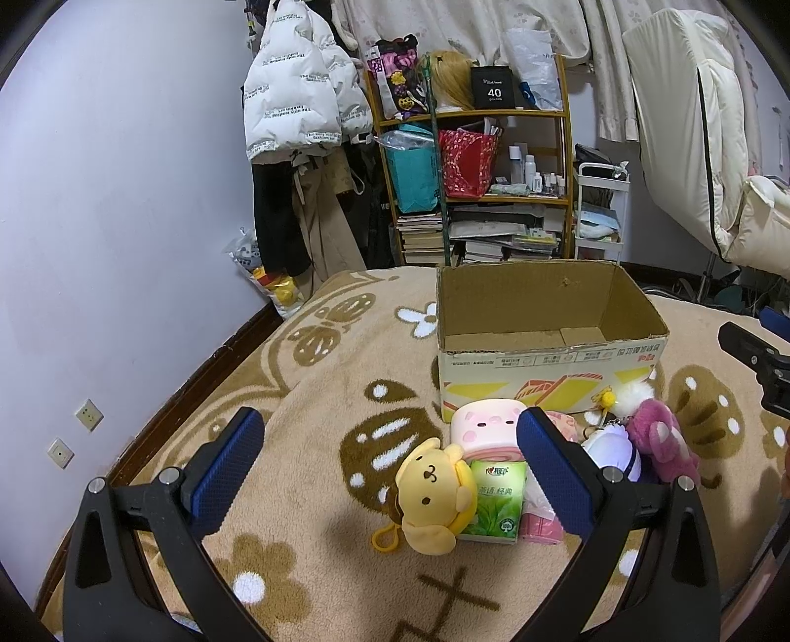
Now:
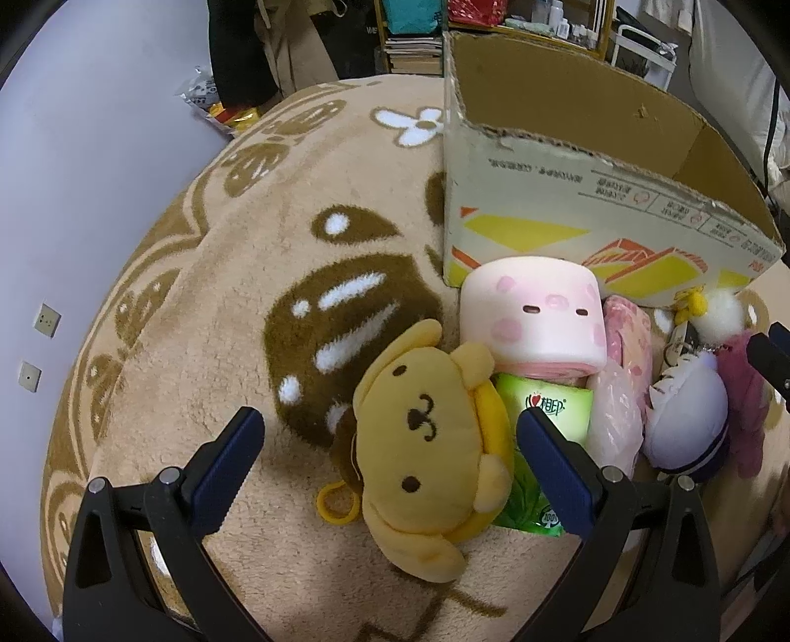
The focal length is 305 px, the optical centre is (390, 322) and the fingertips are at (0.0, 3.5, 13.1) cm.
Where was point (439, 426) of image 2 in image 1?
[438, 476]
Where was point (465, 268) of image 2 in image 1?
[452, 411]
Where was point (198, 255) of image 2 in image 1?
[288, 403]
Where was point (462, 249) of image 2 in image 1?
[448, 401]
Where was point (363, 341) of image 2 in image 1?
[398, 454]
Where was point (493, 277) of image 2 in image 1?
[464, 413]
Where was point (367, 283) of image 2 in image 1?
[399, 424]
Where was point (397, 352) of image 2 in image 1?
[416, 452]
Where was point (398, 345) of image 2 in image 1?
[416, 450]
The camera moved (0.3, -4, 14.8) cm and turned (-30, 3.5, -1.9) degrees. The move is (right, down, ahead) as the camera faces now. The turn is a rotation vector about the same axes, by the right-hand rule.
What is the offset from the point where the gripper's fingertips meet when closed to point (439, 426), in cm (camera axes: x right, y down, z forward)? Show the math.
Match in image 1: (438, 476)
Lens distortion: too large to triangulate
Estimated depth ≈ 10.5 cm
Right of the camera ≈ 1.8 cm
Down from the camera ≈ 3.8 cm
Offset = (right, down, depth) − fingertips = (1.8, 3.8, 10.5) − (0.0, 3.5, 13.1) = (1.8, 0.3, -2.6) cm
Between the fingers? maybe
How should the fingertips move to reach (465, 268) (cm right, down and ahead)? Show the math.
Match in image 1: (452, 411)
Lens distortion: small
With the camera's turn undone = (452, 411) rotated by (30, -3.5, 1.9) degrees = (431, 249)
Parallax in x = 431 − 465 = -34 px
Pixels from centre = 431 − 390 = 41 px
Depth = (focal length × move right − pixels from centre × move ahead) / parallax = (305 × 0.3 − 41 × 14.8) / (-34) = (91.5 − 606.8) / (-34) = -515.3 / (-34) = 15.2 cm
Right of the camera ≈ 3.9 cm
Down from the camera ≈ -2.8 cm
Offset = (right, down, depth) − fingertips = (3.9, -2.8, 15.2) − (0.0, 3.5, 13.1) = (3.9, -6.3, 2.1) cm
Between the fingers? no
